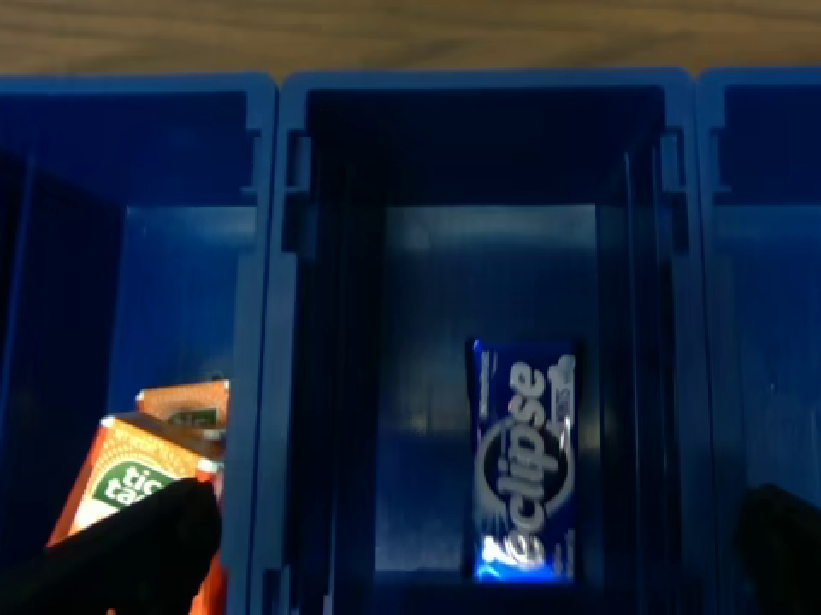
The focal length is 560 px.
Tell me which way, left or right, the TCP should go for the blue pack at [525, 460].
right

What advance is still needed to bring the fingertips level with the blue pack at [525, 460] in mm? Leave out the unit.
57

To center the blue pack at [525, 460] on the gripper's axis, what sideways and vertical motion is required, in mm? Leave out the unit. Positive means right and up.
(12, -48)

